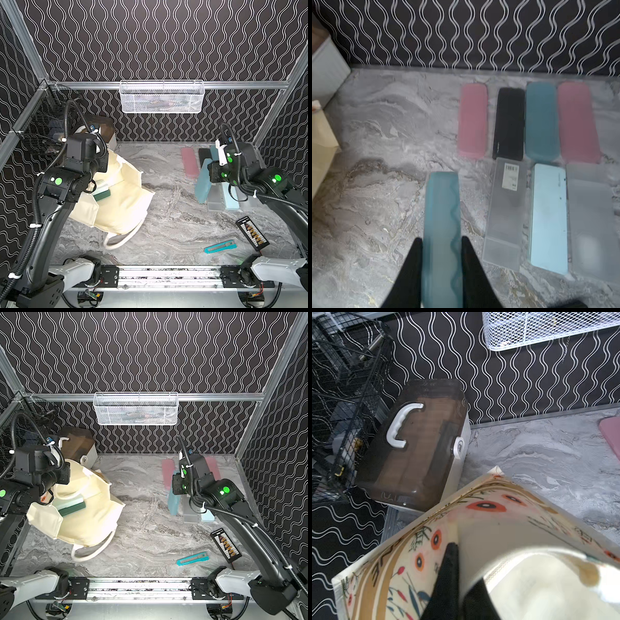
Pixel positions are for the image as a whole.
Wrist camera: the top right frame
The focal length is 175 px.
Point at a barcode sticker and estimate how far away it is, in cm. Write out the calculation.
Position in the image: (511, 177)
Endpoints: (508, 189), (512, 164)
Size in pixels = sqrt((512 - 508)^2 + (189 - 164)^2) = 25 px
Actual size ≈ 5.7 cm
Depth = focal length * actual size / size in pixels = 175 * 5.7 / 25 = 39.9 cm
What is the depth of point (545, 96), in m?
0.489
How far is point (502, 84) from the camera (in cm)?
53.8
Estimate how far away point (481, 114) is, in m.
0.500
